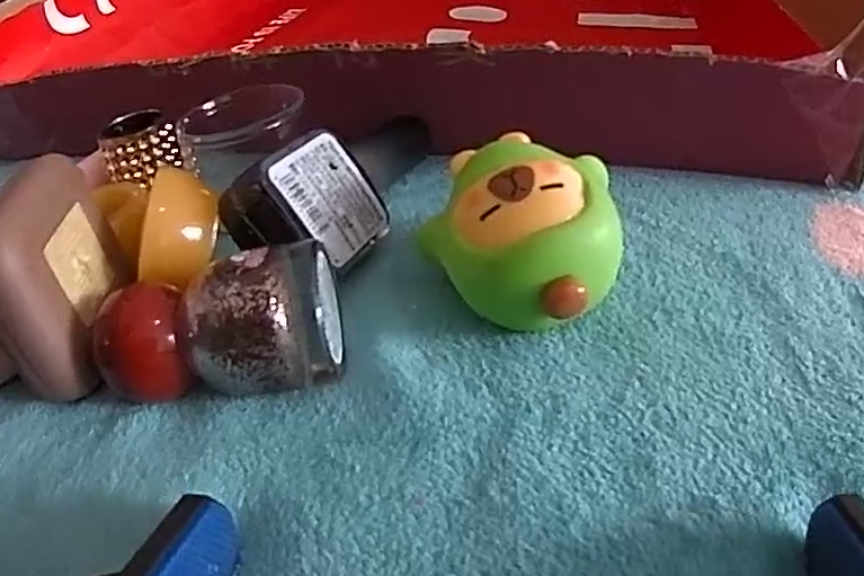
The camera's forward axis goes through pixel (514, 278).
**Suppose the camera sits at the origin with axes x forward, y left, z up. Where, in cm, is the glitter jar?**
(12.7, 4.9, -0.2)

**Using a camera-centered coordinate system with x forward, y left, z up, where is the red ball, in cm?**
(12.6, 7.7, -1.0)

**Where is the black bottle located with respect to the camera? Answer as x, y, z in cm, with axes x forward, y left, z up.**
(15.8, 5.0, 2.6)

**Where in 3D space is the green toy, relative to the camera? Use the camera axes x forward, y left, z up and give the answer in cm.**
(14.0, -0.2, 1.2)

